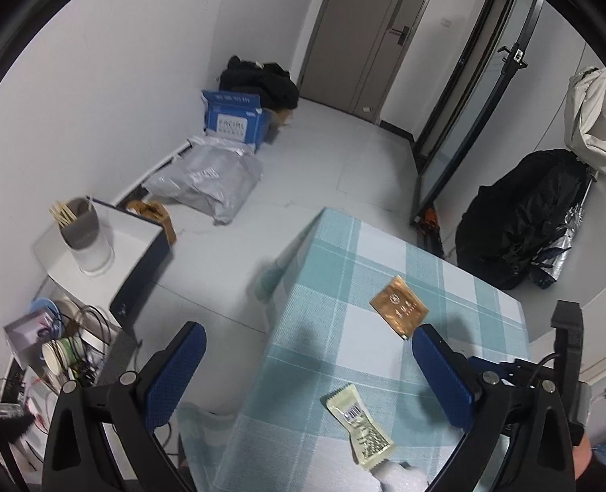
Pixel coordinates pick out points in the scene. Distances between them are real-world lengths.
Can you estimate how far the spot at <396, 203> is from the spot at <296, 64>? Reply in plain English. ~1.74 metres
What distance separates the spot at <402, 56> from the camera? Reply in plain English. Depth: 1.60 metres.
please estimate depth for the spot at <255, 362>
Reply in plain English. It's roughly 0.58 metres from the lens.
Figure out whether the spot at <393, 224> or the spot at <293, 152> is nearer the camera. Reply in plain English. The spot at <393, 224> is in front.
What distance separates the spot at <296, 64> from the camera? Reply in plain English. Close to 1.89 metres.
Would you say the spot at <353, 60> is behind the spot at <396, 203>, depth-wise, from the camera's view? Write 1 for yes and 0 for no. 1
